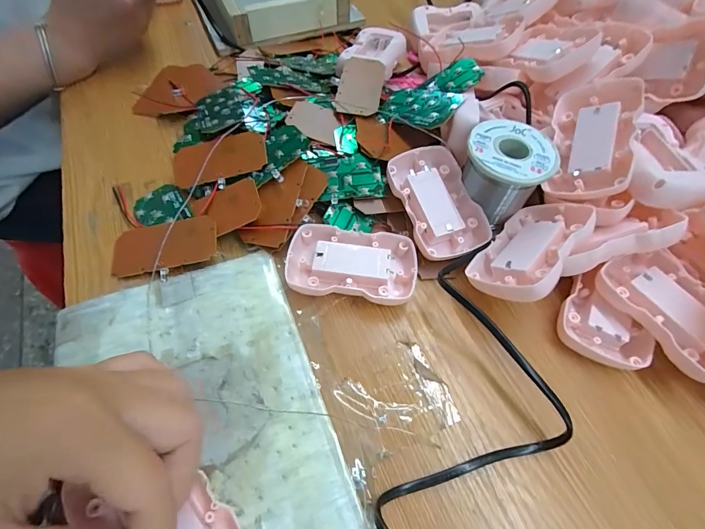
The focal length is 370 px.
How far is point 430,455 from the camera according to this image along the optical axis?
0.679 ft

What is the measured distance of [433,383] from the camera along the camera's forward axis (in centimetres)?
22.8

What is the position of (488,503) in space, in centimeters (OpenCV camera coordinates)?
(7.3, 12.8, 19.6)

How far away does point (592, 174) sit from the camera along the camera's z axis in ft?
0.836

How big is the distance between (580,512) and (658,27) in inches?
13.73

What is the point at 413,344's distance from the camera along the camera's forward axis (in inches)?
9.52

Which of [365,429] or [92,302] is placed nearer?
[365,429]

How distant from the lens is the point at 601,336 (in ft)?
0.780

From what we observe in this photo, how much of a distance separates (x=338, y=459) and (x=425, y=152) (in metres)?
0.223

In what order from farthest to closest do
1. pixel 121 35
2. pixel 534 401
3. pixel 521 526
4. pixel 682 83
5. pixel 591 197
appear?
pixel 121 35
pixel 682 83
pixel 591 197
pixel 534 401
pixel 521 526

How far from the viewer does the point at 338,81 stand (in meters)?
0.334

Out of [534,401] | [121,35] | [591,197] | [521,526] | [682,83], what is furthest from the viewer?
[121,35]

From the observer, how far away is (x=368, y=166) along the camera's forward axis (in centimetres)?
28.7

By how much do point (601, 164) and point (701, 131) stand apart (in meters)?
0.117

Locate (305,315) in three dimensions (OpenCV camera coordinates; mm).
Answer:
(-32, 34, 248)

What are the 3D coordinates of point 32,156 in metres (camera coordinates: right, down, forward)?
(-0.407, -0.138, 0.466)

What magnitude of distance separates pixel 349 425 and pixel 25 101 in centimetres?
43.0

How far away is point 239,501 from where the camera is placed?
18.7cm

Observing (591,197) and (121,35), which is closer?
(591,197)

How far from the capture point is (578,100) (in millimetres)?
278

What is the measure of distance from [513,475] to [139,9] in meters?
0.490

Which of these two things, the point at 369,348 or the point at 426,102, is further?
the point at 426,102

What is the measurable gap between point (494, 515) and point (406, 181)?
0.712 ft
